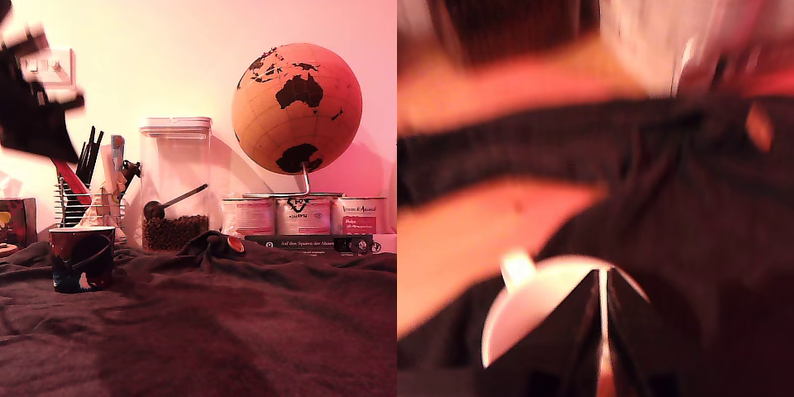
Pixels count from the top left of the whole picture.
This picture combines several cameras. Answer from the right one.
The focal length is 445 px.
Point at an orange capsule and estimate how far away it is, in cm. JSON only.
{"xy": [757, 124], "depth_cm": 35.0}
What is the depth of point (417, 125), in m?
0.400
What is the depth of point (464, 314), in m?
0.284
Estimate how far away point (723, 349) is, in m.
0.282
